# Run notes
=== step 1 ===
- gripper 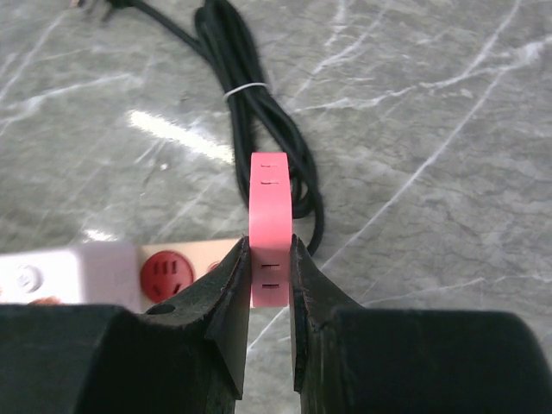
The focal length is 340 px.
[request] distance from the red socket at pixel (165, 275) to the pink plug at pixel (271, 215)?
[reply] 12 cm.
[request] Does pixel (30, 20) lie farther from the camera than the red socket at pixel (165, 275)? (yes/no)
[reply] Yes.
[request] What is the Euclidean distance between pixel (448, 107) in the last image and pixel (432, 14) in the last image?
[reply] 7 cm.
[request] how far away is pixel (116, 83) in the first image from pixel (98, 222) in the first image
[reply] 11 cm.
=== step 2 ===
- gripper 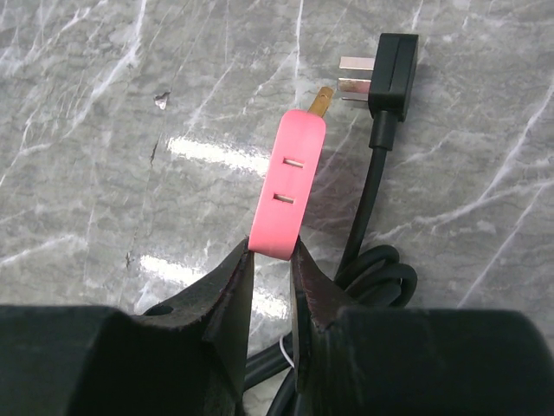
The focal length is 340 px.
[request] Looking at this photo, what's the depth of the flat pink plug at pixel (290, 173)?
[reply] 12 cm.
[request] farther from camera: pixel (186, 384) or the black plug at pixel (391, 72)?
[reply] The black plug at pixel (391, 72).
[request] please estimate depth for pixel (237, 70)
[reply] 21 cm.
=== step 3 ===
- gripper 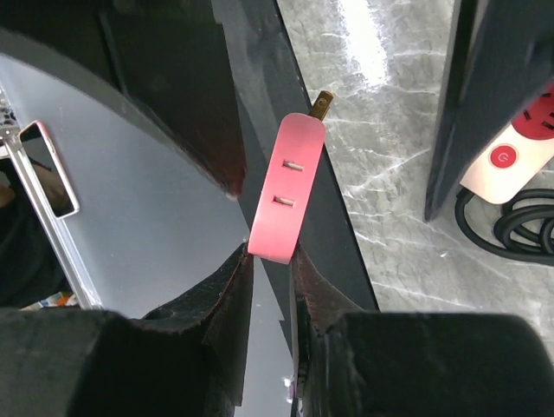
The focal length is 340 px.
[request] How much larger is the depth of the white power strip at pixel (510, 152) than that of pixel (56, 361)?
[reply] 20 cm.
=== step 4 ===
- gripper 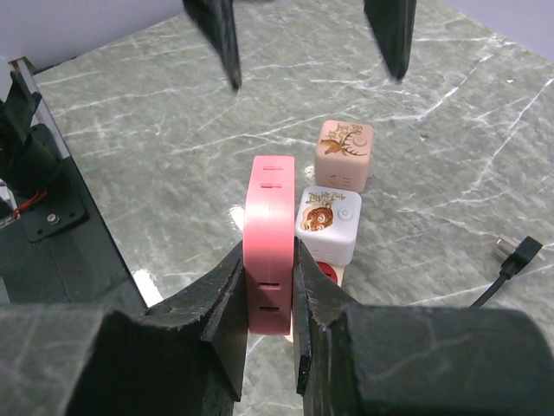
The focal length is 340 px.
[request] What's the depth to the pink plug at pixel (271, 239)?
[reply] 11 cm.
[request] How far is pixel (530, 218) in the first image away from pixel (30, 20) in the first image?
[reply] 42 cm.
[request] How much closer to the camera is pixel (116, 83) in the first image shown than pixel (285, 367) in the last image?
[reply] 7 cm.
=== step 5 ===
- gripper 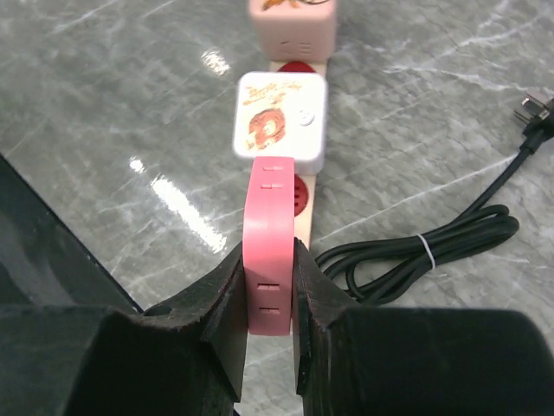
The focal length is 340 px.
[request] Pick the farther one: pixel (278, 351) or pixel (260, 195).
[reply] Pixel (278, 351).
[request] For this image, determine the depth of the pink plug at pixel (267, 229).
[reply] 11 cm.
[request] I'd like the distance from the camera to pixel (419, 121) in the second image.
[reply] 18 cm.
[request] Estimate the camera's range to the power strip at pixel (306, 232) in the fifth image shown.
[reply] 27 cm.
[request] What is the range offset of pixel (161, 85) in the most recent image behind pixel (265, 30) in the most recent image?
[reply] 8 cm.
